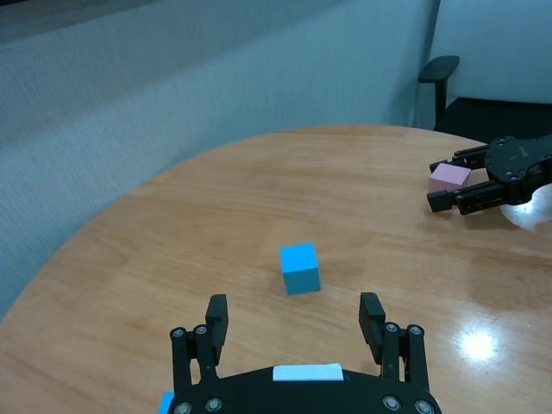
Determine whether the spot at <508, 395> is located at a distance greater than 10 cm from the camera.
Yes
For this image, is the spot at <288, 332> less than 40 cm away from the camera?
Yes
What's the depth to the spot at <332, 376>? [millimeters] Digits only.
103
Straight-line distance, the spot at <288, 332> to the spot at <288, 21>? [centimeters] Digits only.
58.6
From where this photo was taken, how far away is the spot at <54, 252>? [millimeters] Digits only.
428
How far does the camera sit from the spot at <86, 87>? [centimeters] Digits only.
40.3
